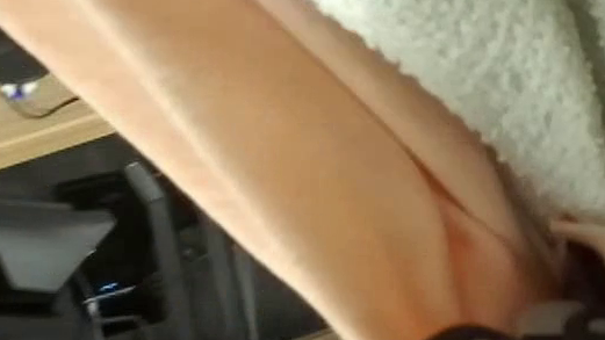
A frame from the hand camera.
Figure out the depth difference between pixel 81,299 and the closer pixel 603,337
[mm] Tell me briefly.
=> Roughly 2594 mm.
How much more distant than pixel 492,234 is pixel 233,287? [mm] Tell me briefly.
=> Pixel 233,287 sits 2742 mm further back.
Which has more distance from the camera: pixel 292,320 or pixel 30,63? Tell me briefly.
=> Pixel 292,320 is deeper.
